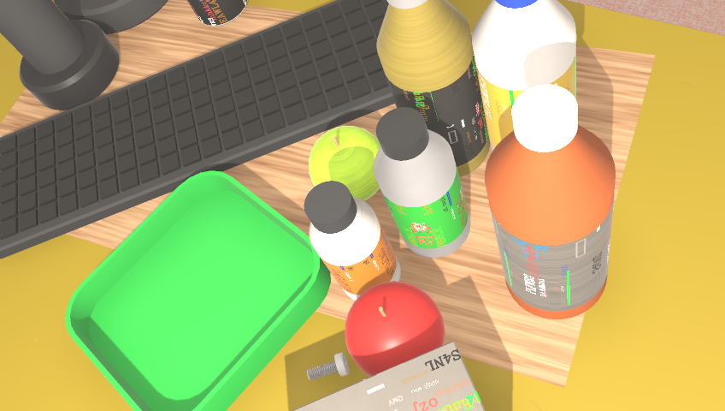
**Question:** what is distance of the bottle at (421, 184) to the camera
**Answer:** approximately 0.441 m

**Question:** I need the actual distance from the keyboard at (191, 122) to the bolt at (330, 367), not the on-screen one.
**Answer:** approximately 0.259 m

**Question:** What's the depth of the tray at (197, 298) in this frame?
**Answer:** approximately 0.549 m

